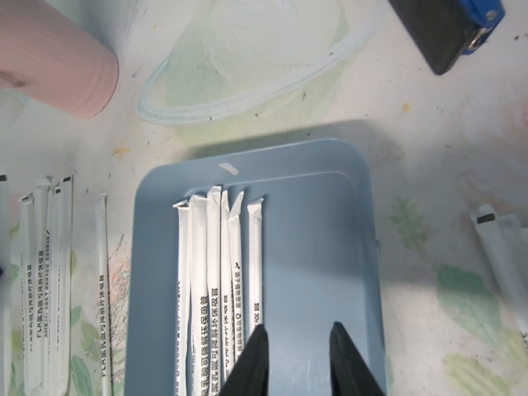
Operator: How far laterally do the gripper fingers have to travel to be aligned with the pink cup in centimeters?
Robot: left: 24.1 centimeters
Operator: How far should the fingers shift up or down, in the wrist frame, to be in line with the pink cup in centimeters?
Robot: up: 11.2 centimeters
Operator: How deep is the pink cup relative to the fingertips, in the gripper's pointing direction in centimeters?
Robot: 18.0 centimeters
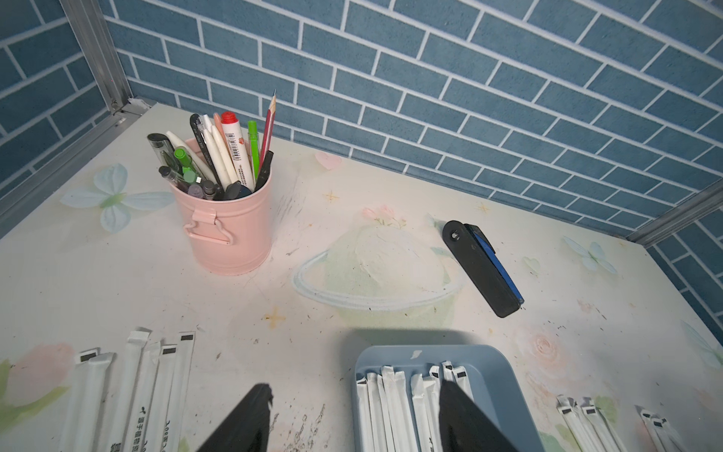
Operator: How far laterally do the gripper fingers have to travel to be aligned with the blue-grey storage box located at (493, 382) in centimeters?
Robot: right: 16.7 centimeters
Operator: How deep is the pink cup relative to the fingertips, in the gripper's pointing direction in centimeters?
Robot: 16.3 centimeters
